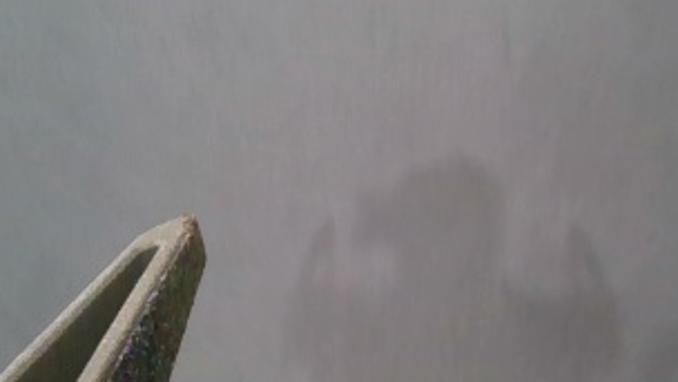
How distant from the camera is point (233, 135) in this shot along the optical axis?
13.62 inches

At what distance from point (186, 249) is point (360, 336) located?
0.19 metres

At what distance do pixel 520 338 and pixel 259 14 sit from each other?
0.665 ft

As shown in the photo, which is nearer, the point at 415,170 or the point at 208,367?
the point at 208,367

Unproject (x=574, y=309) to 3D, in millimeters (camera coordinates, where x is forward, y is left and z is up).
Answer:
(290, -98, -49)

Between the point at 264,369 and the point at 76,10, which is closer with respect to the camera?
the point at 264,369

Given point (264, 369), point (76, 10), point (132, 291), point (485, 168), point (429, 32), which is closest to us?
point (132, 291)

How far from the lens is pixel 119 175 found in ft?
1.13

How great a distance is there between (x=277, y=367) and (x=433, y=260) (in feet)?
0.26

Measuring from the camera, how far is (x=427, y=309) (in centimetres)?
29.9

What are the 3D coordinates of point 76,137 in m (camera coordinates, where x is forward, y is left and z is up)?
(0.355, 0.120, 0.024)

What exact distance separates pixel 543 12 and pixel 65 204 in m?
0.24

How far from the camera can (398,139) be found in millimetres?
334

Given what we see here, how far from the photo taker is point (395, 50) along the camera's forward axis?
0.35 meters

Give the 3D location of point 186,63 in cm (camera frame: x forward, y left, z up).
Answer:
(36.6, 7.2, 6.0)

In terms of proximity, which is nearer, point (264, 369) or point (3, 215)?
point (264, 369)

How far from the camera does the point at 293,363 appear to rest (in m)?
0.30

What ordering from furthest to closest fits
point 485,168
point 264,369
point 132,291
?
point 485,168, point 264,369, point 132,291

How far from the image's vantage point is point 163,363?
4.16 inches

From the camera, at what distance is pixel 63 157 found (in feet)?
1.15

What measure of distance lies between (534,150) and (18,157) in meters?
0.24

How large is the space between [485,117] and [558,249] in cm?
7.1

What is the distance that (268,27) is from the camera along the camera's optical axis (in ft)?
1.21
